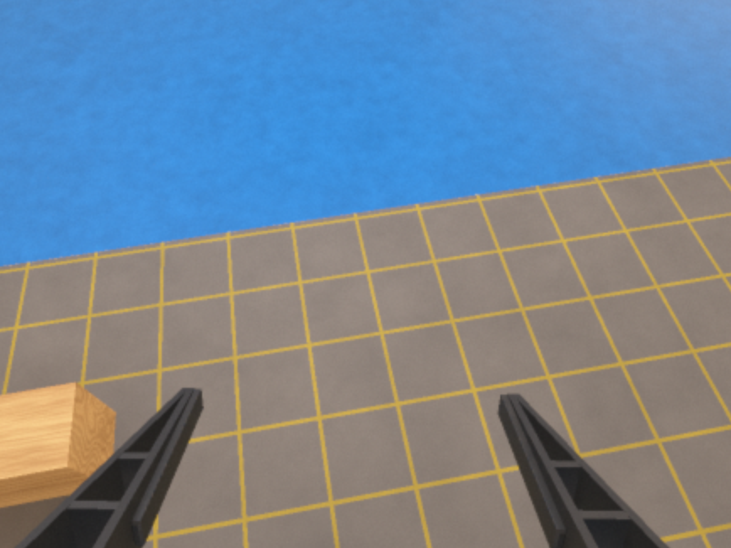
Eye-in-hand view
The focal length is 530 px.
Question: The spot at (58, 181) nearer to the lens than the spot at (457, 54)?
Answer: yes

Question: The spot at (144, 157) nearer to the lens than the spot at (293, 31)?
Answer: yes

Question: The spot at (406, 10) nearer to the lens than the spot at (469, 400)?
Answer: no

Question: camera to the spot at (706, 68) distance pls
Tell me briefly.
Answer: In this image, the depth of the spot at (706, 68) is roughly 1.76m.

